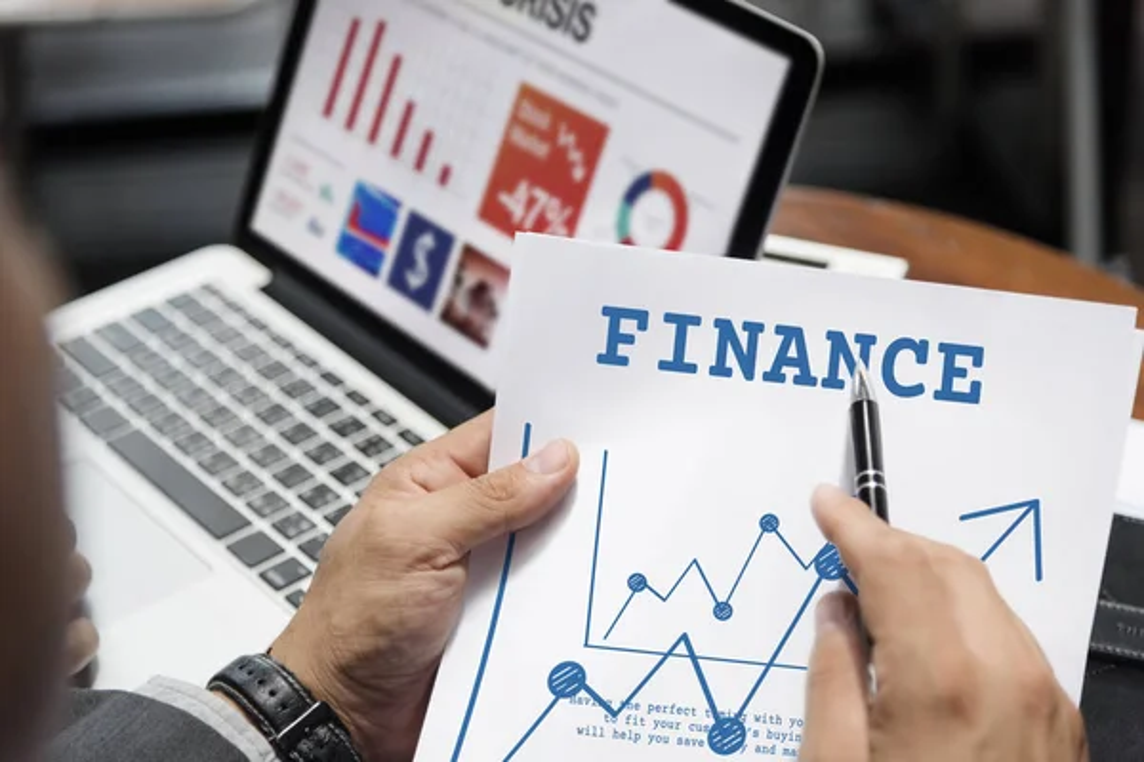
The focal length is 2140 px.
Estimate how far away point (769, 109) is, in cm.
107.3
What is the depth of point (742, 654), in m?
0.96
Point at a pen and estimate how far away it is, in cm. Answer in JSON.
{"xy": [868, 446], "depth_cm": 95.1}
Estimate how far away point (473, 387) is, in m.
1.19
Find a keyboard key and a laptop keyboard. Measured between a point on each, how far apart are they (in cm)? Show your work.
Keyboard key: pixel (180, 486), depth ≈ 117.6 cm
Laptop keyboard: pixel (231, 427), depth ≈ 121.6 cm
Difference in the image plane ≈ 3.8 cm
Depth difference = 121.6 − 117.6 = 4.0 cm
Straight-line distance = √(difference in the image plane² + depth difference²) = √(3.8² + 4.0²) = 5.5 cm
